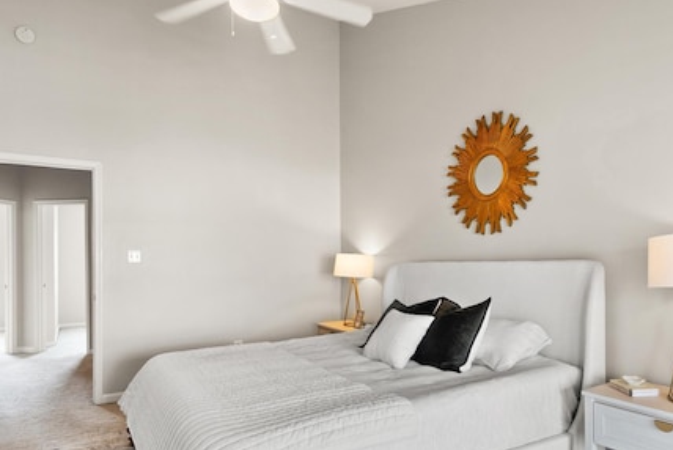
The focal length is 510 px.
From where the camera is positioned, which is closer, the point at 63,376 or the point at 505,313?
the point at 505,313

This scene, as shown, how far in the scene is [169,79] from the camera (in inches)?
182

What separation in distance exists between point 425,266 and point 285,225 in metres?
1.67

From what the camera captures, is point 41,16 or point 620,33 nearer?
point 620,33

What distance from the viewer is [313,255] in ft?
17.2

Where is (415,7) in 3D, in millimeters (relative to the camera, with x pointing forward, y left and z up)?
(4382, -676, 1807)

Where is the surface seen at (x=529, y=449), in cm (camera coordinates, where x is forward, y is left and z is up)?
(241, -97, -112)

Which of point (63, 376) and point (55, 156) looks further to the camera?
point (63, 376)

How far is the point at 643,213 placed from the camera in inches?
107

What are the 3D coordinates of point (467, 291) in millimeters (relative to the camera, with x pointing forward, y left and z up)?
(3531, -935, -476)

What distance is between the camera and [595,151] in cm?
297

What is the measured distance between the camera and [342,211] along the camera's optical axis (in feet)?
17.6

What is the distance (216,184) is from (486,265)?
8.47 feet

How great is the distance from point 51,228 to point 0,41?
4.54 meters

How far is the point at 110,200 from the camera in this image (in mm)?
4366

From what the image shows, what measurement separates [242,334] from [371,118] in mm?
2368

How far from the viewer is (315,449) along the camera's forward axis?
186cm

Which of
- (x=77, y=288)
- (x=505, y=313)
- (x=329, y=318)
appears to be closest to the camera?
(x=505, y=313)

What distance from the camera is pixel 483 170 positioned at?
12.1ft

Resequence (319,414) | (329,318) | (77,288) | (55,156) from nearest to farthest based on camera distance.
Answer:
(319,414) < (55,156) < (329,318) < (77,288)

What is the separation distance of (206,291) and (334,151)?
1.91 metres

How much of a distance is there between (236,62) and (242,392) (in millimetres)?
3485

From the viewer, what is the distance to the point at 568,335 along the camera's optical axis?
9.42ft
